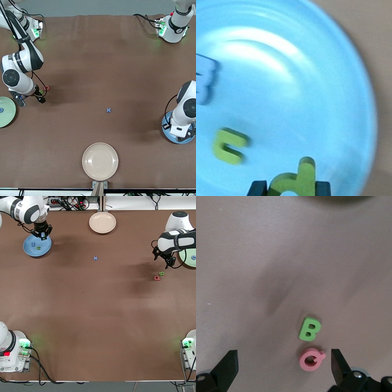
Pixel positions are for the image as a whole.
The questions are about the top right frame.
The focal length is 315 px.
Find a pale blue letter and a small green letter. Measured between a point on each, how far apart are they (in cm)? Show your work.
Pale blue letter: at (197, 79), depth ≈ 23.2 cm
Small green letter: at (220, 143), depth ≈ 23.3 cm
Gap across the image ≈ 5.1 cm
Depth gap = 23.3 - 23.2 = 0.1 cm
Distance = √(gap across the image² + depth gap²) = √(5.1² + 0.1²) = 5.1 cm
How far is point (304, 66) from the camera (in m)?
0.221
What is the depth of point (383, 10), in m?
0.214
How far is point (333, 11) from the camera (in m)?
0.220
